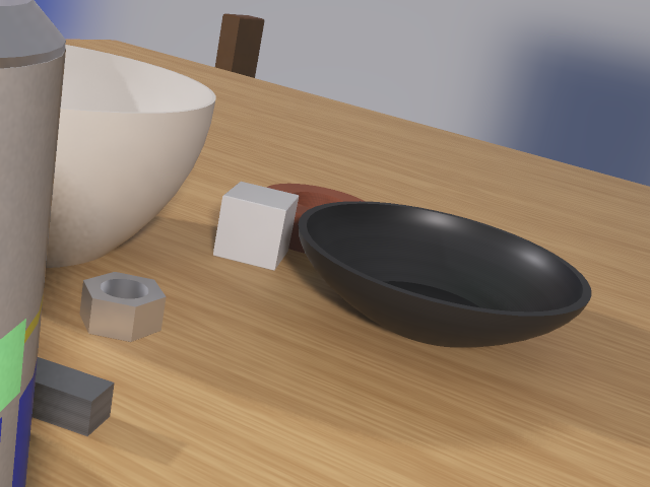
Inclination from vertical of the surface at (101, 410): 0 degrees
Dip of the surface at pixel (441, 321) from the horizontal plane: 56 degrees
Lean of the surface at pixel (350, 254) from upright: 52 degrees
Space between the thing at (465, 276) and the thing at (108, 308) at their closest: 6.0 cm
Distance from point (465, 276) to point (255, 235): 10.1 cm
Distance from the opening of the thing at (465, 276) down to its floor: 2.8 cm
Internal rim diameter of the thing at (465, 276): 11.7 cm
